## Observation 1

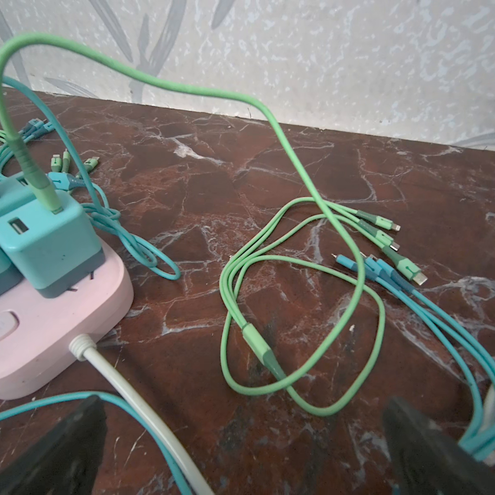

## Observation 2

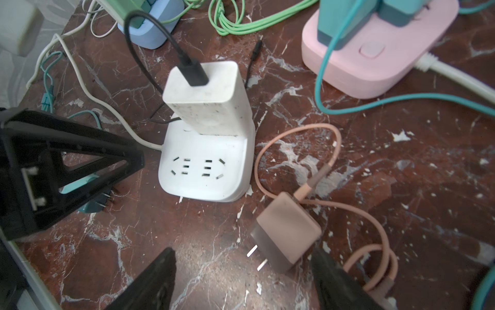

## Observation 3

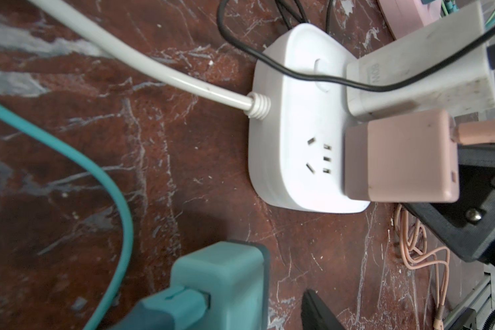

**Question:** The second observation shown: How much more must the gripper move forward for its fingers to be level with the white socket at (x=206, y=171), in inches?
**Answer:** 3.3 inches

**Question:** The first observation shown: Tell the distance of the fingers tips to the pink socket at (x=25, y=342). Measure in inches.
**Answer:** 4.9 inches

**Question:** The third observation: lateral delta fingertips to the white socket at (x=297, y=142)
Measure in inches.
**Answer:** right: 1.2 inches

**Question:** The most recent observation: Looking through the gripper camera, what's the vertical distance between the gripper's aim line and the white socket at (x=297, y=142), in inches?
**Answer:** up: 2.0 inches

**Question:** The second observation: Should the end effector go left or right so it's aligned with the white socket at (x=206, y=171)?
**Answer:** left

